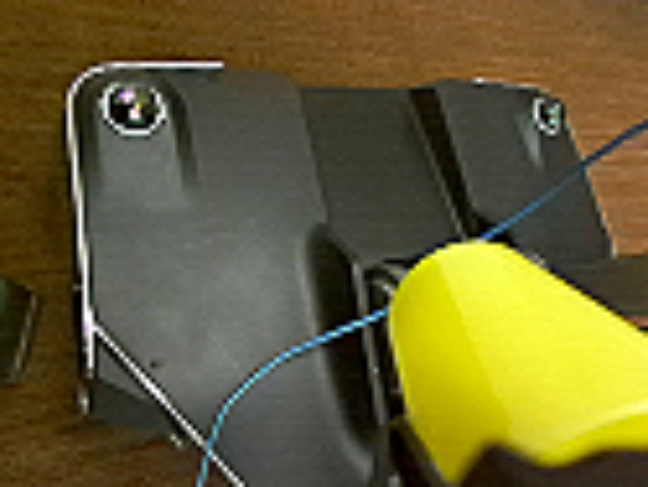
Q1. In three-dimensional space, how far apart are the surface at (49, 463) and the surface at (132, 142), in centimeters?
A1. 44

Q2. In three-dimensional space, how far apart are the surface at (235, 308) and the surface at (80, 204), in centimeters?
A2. 16

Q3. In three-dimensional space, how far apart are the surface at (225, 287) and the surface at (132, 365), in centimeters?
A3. 10

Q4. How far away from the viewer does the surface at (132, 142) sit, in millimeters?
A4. 446

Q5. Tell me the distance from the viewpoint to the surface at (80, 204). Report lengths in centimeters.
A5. 42

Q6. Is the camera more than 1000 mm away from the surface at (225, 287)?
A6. No.

